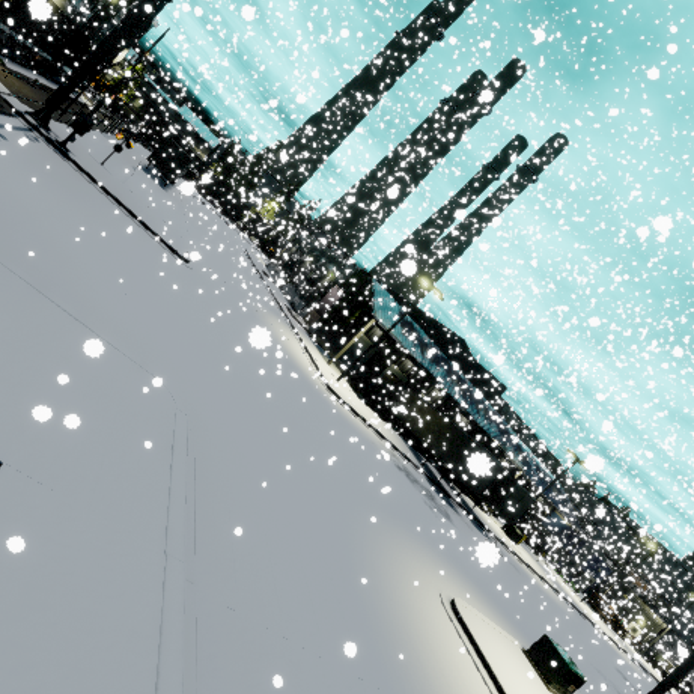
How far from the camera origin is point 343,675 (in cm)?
882

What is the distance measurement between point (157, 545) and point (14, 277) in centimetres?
623

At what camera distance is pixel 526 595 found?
3109 centimetres

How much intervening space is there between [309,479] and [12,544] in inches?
434

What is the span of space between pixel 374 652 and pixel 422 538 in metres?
11.2

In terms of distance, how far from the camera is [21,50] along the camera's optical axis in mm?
29571

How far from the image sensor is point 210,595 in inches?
295

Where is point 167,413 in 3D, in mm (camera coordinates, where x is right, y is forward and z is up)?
(-3847, 10246, -1402)

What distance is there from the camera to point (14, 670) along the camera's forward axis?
425cm

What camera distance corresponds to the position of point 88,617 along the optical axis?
5217 millimetres

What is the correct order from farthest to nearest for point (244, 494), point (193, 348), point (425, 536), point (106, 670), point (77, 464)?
point (425, 536)
point (193, 348)
point (244, 494)
point (77, 464)
point (106, 670)

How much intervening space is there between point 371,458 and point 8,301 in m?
19.5

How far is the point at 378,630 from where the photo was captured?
442 inches

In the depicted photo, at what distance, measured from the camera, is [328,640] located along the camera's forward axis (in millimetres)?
9248

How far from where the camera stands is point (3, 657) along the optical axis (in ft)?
14.0

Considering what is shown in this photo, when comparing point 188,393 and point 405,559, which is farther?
point 405,559

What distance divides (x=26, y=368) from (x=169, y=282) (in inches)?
512

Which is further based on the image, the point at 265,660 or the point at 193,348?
the point at 193,348

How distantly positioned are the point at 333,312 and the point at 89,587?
38595mm

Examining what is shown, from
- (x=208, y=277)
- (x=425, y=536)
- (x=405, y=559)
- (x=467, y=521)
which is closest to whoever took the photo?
(x=405, y=559)

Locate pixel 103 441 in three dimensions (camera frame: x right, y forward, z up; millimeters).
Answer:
(-3932, 7684, -1514)

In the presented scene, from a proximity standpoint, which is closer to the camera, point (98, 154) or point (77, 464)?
point (77, 464)

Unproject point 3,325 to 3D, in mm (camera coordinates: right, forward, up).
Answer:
(-5758, 7835, 360)
